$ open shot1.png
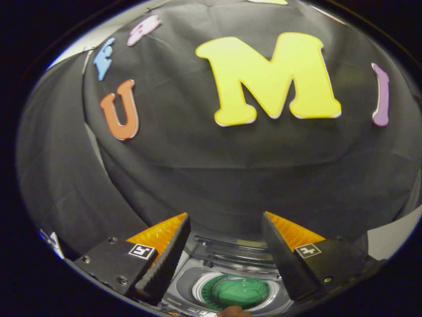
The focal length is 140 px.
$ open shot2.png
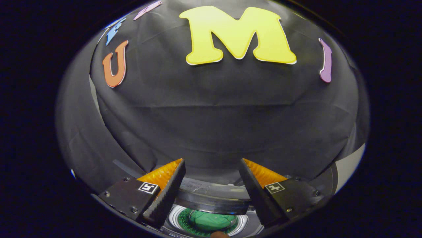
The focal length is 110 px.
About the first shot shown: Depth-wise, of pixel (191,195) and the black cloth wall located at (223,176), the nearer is the black cloth wall located at (223,176).
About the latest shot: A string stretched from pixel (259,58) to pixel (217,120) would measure 293mm.
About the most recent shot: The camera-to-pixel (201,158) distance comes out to 565mm.
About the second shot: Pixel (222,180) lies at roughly 686mm from the camera.
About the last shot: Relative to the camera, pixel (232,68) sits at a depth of 284mm.
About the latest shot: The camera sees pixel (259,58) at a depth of 241mm.
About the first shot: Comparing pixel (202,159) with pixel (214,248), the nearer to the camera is pixel (214,248).
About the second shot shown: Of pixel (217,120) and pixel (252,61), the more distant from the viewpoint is pixel (217,120).
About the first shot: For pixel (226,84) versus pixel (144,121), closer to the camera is pixel (226,84).
